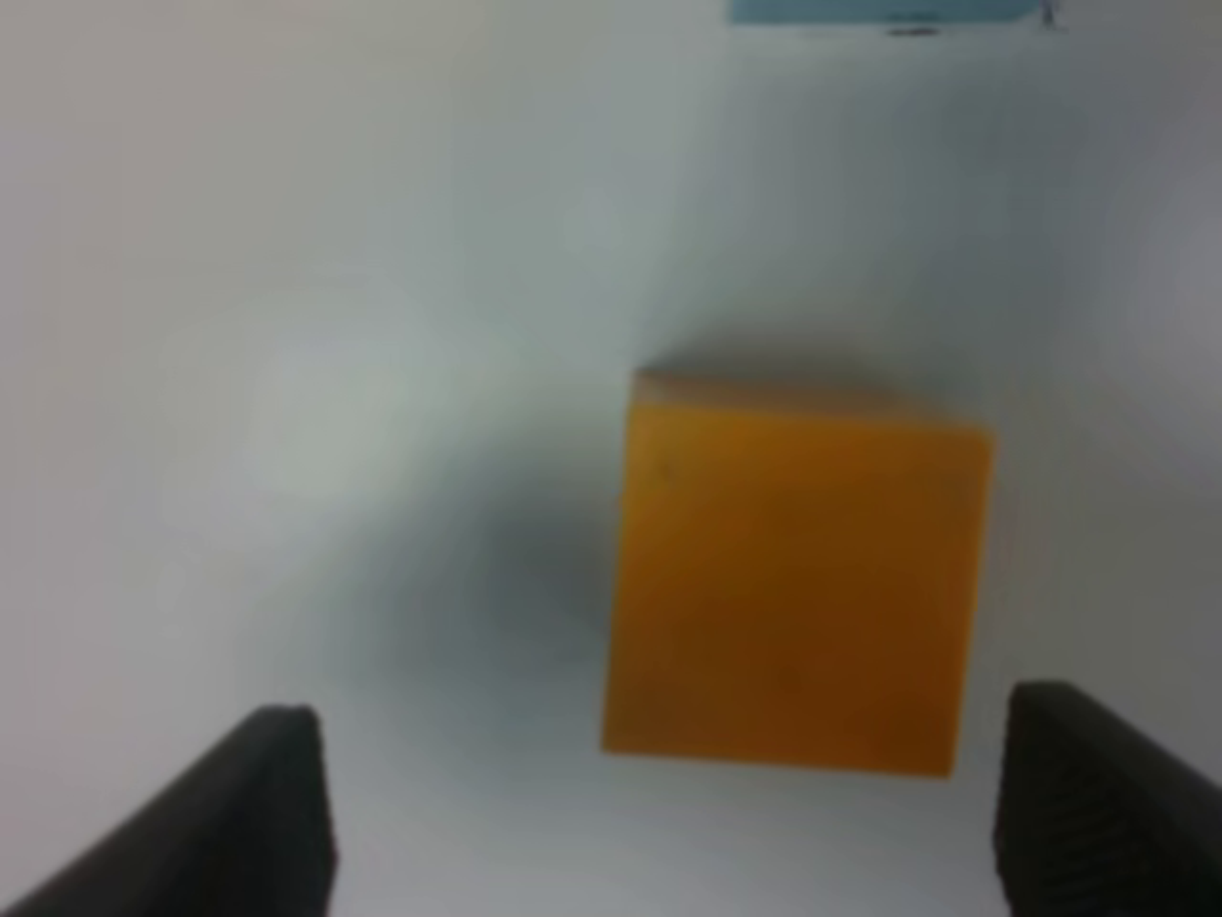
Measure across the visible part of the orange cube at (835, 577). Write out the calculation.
True size ≈ 4.0 cm
Endpoints: (619, 560), (977, 589)
Apparent size = √((977 - 619)² + (589 - 560)²) = 359 px
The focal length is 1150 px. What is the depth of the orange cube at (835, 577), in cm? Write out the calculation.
Depth = focal length · true size / apparent size = 1150 · 4.0 / 359 = 12.8 cm
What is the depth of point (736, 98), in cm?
15.9
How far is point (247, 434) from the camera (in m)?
0.167
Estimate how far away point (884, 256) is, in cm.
16.1
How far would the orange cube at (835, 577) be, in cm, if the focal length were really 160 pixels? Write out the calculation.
Depth = focal length · true size / apparent size = 160 · 4.0 / 359 = 1.8 cm
